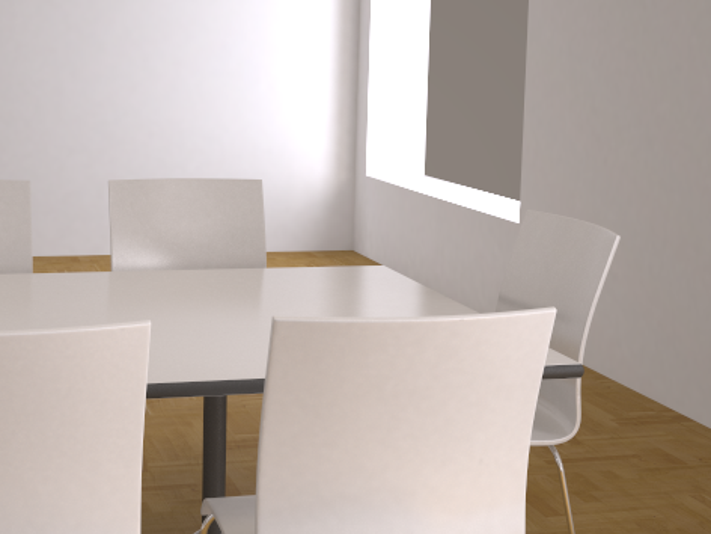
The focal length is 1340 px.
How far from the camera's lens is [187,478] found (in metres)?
4.15

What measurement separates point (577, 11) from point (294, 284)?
2814 mm

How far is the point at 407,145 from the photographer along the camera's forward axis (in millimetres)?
8646

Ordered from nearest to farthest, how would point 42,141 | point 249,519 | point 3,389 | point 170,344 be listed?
1. point 3,389
2. point 249,519
3. point 170,344
4. point 42,141

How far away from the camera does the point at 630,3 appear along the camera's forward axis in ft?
17.6

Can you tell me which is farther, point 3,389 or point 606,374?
point 606,374

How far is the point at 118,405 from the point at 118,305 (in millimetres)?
1132

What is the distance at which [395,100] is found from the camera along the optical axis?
8571 millimetres

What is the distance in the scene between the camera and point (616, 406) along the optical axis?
204 inches

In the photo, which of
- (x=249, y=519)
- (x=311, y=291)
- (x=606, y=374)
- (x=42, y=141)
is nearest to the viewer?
(x=249, y=519)

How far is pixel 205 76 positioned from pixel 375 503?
6.47 m

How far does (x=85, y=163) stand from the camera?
825cm

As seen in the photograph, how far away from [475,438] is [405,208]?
18.7 feet

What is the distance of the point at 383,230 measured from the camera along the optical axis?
829 centimetres

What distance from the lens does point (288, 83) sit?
8.56 m

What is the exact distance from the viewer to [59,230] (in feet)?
27.1

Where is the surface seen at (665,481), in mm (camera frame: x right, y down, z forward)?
(973, 674, 4293)

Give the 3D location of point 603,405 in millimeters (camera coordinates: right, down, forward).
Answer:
(947, 526, 5193)

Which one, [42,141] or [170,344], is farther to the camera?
[42,141]

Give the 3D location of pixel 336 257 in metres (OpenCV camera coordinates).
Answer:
(-0.12, -0.06, 8.58)

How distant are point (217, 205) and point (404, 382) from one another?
204cm

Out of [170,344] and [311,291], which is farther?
[311,291]

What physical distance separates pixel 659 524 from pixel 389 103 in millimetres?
5020
